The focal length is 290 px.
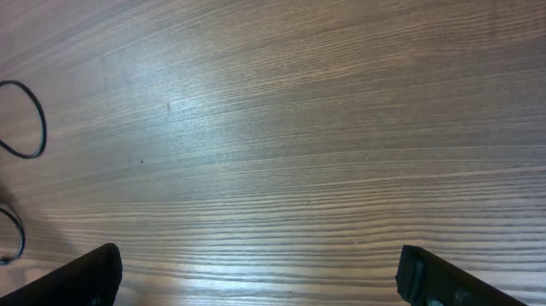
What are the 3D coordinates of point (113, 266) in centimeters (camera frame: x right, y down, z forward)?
(-5.0, 3.5, 8.8)

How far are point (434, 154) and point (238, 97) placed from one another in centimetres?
23.1

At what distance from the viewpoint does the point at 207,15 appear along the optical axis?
14.27 inches

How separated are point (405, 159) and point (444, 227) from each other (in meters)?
0.083

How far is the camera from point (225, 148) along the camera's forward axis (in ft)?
1.236

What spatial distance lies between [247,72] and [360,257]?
0.851 ft

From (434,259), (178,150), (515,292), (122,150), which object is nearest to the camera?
(434,259)

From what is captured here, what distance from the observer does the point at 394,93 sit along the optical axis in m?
0.311

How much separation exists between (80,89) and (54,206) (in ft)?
0.693

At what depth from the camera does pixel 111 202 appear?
1.465ft

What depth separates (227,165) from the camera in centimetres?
37.9

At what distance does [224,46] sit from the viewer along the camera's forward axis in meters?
0.361

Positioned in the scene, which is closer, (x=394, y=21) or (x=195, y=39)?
(x=394, y=21)

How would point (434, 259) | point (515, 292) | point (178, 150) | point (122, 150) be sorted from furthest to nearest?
point (122, 150) > point (178, 150) > point (515, 292) > point (434, 259)

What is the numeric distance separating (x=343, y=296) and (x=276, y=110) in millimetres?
241

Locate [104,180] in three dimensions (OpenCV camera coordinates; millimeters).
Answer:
(-264, 43, 446)

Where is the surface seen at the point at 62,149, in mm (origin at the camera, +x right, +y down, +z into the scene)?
(-347, -5, 465)

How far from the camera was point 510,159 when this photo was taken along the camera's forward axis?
0.288 meters

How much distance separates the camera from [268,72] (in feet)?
1.142

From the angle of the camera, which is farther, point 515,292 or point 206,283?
point 206,283

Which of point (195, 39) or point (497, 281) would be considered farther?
point (195, 39)

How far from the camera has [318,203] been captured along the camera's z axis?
13.78 inches

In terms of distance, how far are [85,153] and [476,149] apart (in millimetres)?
526
